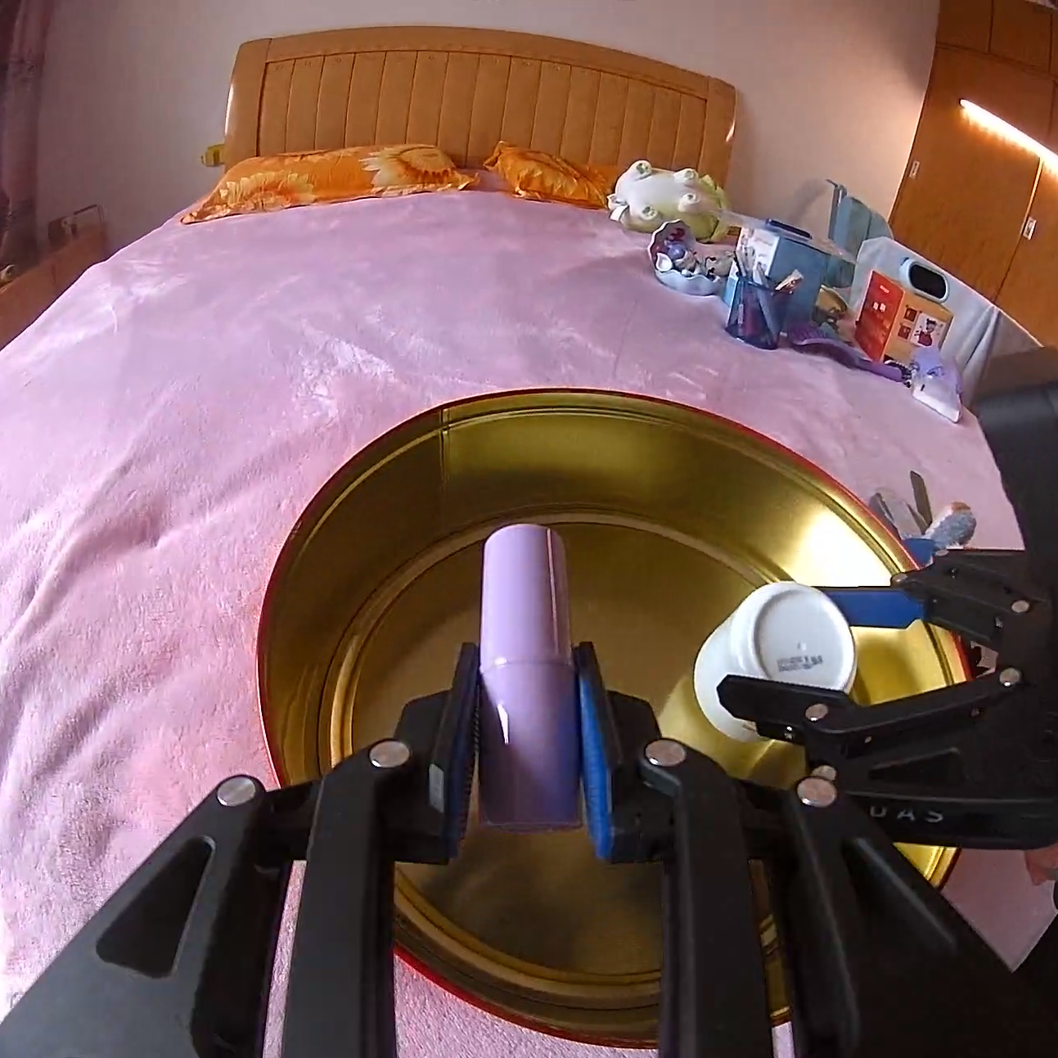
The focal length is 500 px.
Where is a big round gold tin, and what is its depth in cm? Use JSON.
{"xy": [695, 459], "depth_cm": 26.0}
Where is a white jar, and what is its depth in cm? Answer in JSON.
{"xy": [777, 647], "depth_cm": 17.2}
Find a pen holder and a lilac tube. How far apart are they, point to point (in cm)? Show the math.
Pen holder: pixel (757, 308), depth ≈ 60.8 cm
Lilac tube: pixel (528, 623), depth ≈ 11.0 cm
Gap across the image ≈ 47.6 cm
Depth gap = 60.8 − 11.0 = 49.8 cm
Straight-line distance = √(gap across the image² + depth gap²) = √(47.6² + 49.8²) = 68.9 cm
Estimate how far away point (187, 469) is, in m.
0.29
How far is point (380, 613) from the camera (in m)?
0.23
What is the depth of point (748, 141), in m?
1.38
